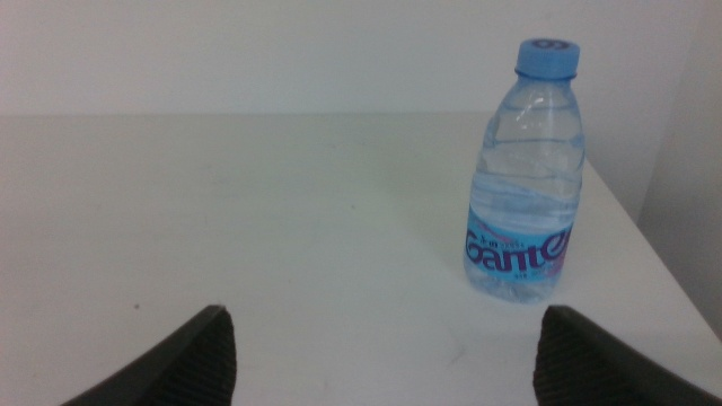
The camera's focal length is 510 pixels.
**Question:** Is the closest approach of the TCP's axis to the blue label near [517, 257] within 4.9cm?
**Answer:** no

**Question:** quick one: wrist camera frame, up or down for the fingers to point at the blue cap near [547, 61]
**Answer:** up

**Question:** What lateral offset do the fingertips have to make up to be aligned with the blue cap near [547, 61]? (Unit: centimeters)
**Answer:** right: 8.9cm

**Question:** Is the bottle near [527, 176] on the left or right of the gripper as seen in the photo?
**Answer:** right

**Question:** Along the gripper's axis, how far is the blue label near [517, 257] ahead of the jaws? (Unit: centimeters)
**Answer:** approx. 18.5cm

